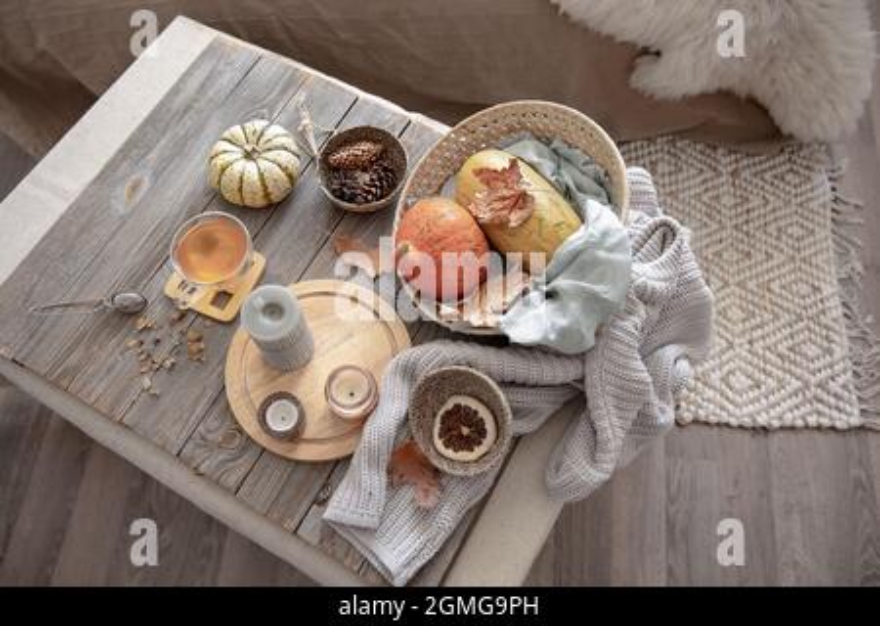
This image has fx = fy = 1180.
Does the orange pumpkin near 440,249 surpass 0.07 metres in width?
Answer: Yes
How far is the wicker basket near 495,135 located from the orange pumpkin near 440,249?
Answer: 0.21 metres
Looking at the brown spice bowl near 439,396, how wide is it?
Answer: 0.13 metres
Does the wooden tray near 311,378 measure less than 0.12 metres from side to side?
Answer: No
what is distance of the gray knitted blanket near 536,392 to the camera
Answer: 1.44 metres
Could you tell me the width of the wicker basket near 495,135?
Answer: 0.29 metres
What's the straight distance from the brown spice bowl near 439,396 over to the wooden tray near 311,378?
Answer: 0.17 metres
